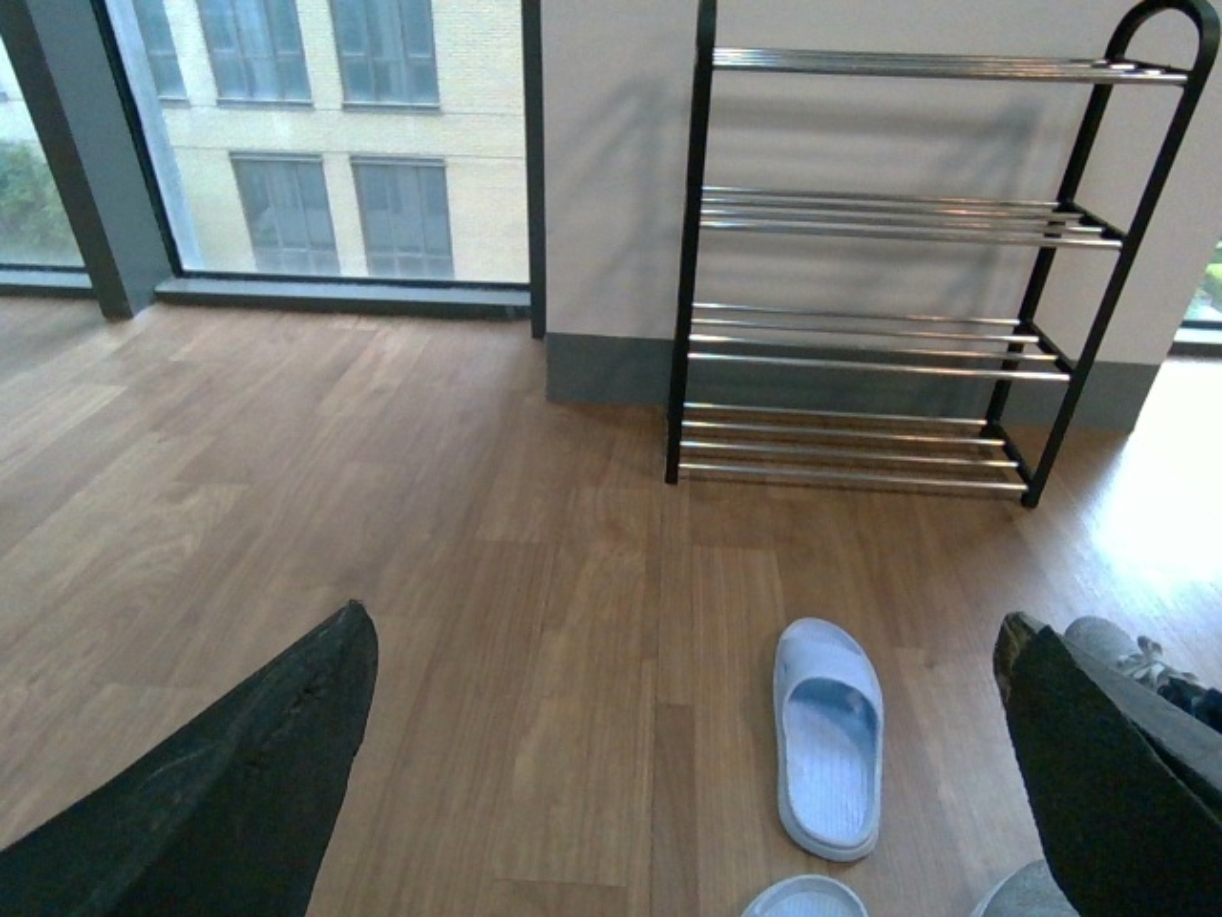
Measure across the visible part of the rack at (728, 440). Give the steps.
Actual size ≈ 49.7 cm
Edge pixels: (684, 225), (1137, 254)
Size in pixels = √((1137 - 684)² + (254 - 225)²) = 454 px
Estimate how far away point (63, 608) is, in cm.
82.7
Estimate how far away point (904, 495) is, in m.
1.023
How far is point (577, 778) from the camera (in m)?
0.664
